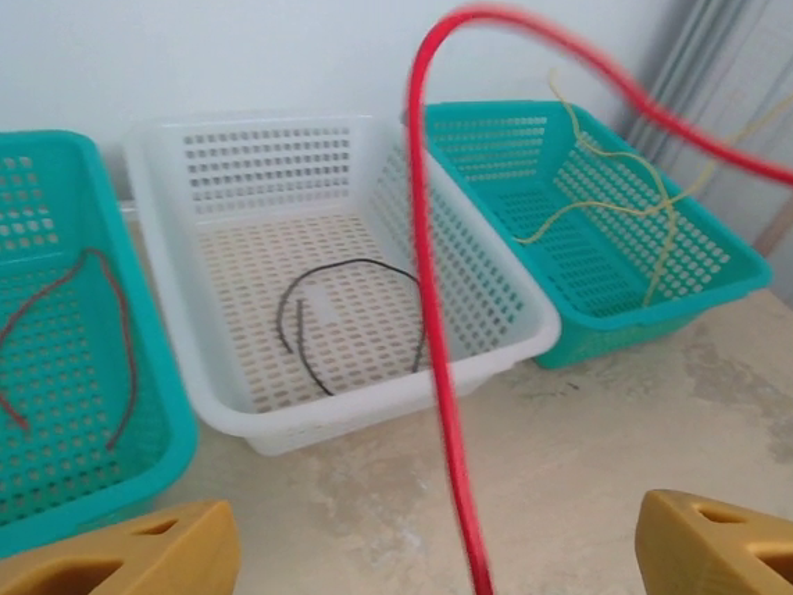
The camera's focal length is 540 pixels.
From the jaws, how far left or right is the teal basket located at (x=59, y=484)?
Left 24.5cm.
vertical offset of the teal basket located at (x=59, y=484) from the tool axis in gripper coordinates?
Down 17.9cm.
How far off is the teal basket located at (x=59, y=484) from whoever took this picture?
35.2cm.
